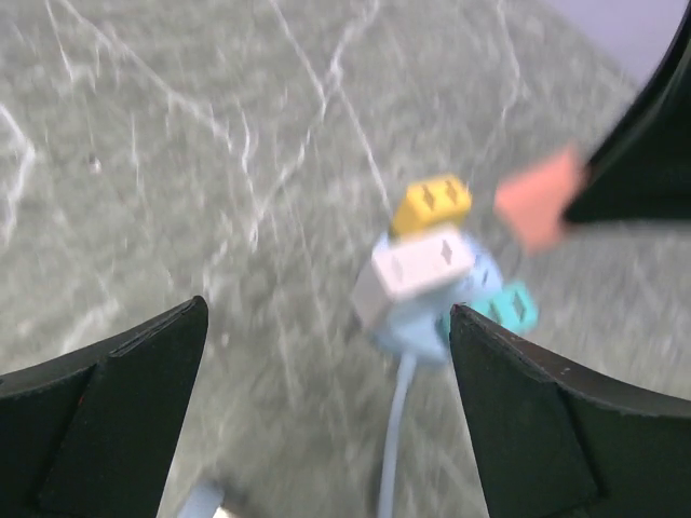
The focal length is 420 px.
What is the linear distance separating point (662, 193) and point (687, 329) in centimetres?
25.0

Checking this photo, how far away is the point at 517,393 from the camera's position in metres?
0.093

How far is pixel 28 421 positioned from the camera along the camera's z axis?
0.064m

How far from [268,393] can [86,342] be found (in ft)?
0.359

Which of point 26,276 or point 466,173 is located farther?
point 466,173

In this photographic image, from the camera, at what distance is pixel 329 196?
1.093ft

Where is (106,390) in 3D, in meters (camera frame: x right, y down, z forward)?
(-0.049, 0.026, 0.086)

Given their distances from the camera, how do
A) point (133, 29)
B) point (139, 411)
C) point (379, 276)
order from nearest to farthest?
point (139, 411)
point (379, 276)
point (133, 29)

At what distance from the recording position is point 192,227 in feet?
0.964

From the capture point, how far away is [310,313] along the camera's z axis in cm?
28.5

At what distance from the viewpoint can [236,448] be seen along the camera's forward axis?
9.34 inches

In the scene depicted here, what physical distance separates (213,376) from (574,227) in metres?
0.218

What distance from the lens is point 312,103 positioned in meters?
0.377

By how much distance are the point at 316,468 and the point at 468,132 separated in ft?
1.068

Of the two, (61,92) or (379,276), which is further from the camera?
(61,92)

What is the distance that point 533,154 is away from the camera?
0.416 m

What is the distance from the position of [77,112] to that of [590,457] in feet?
1.228

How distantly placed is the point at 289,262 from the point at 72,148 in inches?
6.96

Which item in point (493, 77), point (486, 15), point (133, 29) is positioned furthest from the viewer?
point (486, 15)

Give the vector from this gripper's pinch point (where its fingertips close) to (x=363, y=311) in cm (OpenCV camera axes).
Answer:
(1.7, 1.1, 9.8)

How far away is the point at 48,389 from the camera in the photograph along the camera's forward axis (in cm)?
7.3

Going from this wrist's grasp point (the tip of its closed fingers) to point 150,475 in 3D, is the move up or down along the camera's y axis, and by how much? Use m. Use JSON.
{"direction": "down", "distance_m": 0.037}

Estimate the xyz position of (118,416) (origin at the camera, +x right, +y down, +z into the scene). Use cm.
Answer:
(-4.9, 3.3, 9.1)

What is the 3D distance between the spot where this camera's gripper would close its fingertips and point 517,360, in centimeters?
7.1

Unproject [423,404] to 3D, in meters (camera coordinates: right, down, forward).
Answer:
(0.052, 0.093, 0.274)

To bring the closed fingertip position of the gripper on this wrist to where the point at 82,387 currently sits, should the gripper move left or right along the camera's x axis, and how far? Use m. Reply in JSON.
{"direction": "left", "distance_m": 0.043}

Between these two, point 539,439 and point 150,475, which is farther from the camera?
point 150,475
